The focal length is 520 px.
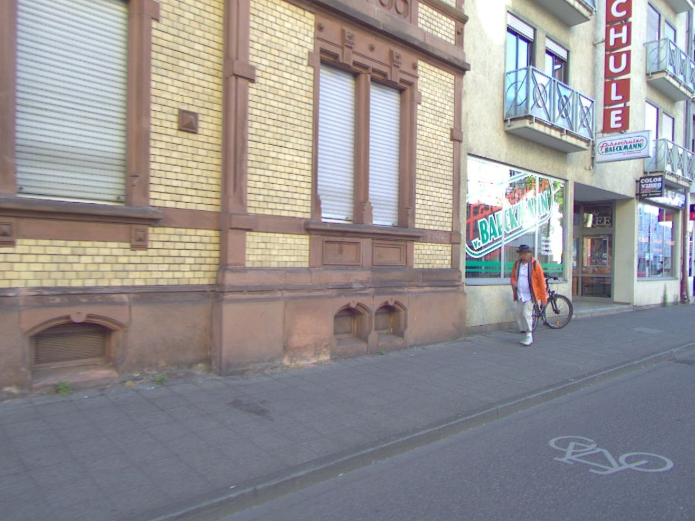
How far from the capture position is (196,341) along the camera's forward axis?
225 inches

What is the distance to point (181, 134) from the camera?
225 inches

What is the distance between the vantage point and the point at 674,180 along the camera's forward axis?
56.0 feet

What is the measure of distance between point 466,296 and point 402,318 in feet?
6.33

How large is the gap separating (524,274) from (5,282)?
7563 mm

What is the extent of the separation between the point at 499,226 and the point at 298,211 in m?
5.31

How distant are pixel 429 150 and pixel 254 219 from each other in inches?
142

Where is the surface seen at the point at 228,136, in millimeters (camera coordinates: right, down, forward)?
(-1382, -1378, 5984)

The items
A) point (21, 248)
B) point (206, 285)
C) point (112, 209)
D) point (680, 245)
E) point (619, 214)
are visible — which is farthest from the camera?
point (680, 245)

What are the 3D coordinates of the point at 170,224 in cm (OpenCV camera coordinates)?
(-194, -38, 562)

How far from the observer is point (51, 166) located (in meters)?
4.96

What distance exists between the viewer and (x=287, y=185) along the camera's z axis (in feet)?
21.5

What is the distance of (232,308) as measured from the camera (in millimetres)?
5829

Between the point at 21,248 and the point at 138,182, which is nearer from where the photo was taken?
the point at 21,248

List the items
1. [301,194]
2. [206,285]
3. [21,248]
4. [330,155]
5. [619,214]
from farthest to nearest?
[619,214] → [330,155] → [301,194] → [206,285] → [21,248]

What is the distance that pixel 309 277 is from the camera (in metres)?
6.75

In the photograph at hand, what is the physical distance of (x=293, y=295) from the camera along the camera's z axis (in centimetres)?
650

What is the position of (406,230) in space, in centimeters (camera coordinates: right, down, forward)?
(88, -44, 803)

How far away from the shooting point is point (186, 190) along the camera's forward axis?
576 cm

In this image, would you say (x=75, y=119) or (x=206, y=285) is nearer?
(x=75, y=119)

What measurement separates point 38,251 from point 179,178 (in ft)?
5.34

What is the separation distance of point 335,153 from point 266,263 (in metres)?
2.01

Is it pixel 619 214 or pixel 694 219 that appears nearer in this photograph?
pixel 619 214
